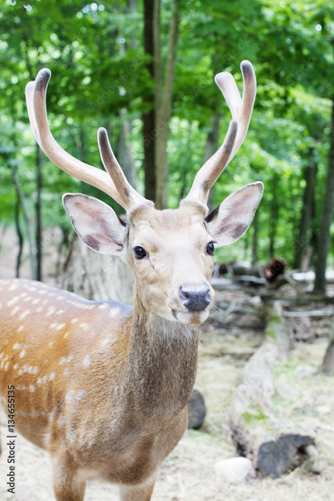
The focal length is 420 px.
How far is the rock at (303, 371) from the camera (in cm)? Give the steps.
Edge pixels: (294, 373), (315, 368)
Real span ≈ 27.4 cm
Apparent span = sqrt((315 - 294)^2 + (373 - 368)^2) = 22 px
Depth = focal length * real span / apparent span = 420 * 27.4 / 22 = 523.1 cm
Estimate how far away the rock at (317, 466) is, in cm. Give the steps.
Edge pixels: (316, 455), (316, 474)
Real span ≈ 15.8 cm
Apparent span = 474 - 455 = 19 px
Depth = focal length * real span / apparent span = 420 * 15.8 / 19 = 349.3 cm
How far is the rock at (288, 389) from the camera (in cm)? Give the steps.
Edge pixels: (279, 376), (297, 397)
Real span ≈ 31.8 cm
Apparent span = sqrt((297 - 279)^2 + (397 - 376)^2) = 28 px
Depth = focal length * real span / apparent span = 420 * 31.8 / 28 = 477.0 cm
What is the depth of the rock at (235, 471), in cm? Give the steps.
Edge pixels: (214, 470), (255, 470)
Real span ≈ 33.6 cm
Apparent span = 255 - 214 = 41 px
Depth = focal length * real span / apparent span = 420 * 33.6 / 41 = 344.2 cm
